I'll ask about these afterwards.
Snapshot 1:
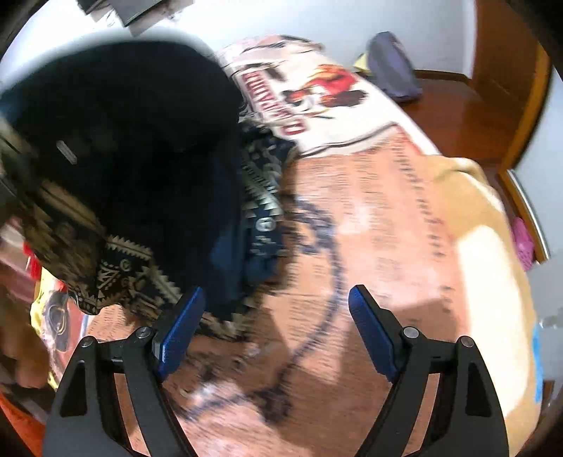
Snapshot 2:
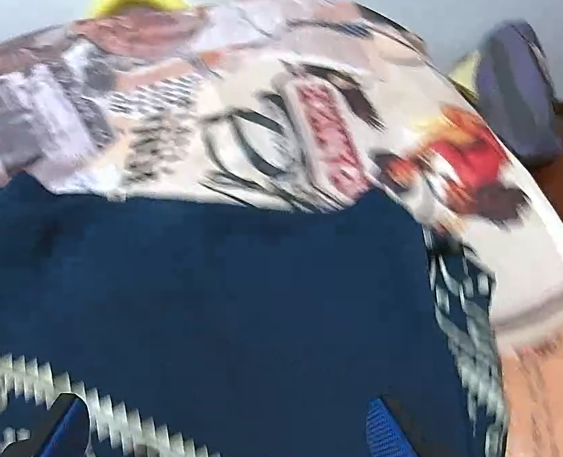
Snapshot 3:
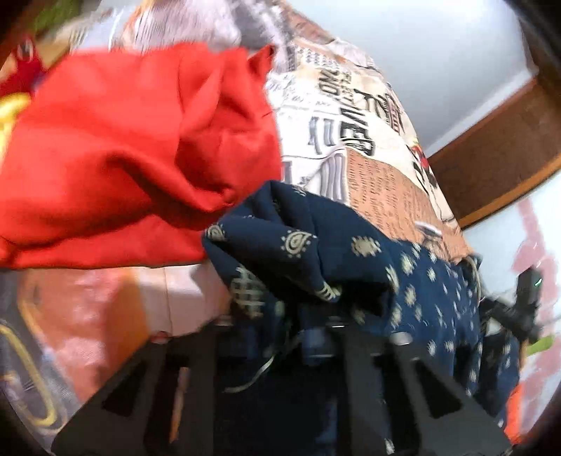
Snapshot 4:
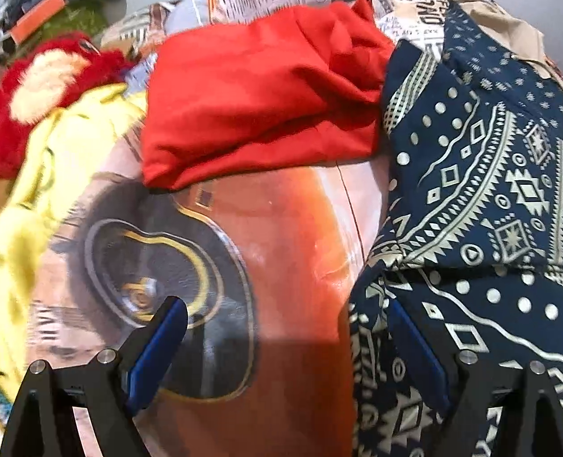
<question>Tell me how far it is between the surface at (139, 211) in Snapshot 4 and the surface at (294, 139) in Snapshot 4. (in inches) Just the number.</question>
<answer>5.0</answer>
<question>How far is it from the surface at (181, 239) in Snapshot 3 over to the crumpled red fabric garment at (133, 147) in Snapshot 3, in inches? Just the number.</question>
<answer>2.7</answer>
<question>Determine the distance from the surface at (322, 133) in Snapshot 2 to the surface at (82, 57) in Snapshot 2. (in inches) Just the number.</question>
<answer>14.4</answer>
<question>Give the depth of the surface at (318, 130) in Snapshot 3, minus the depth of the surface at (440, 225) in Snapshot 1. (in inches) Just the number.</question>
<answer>3.0</answer>
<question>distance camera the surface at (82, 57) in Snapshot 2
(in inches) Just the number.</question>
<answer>20.2</answer>
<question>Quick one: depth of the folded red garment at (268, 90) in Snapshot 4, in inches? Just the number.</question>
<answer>6.7</answer>
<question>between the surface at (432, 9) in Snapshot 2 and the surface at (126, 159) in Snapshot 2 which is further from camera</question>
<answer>surface at (432, 9) in Snapshot 2</answer>
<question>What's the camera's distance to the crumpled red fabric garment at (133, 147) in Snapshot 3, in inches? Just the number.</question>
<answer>3.2</answer>
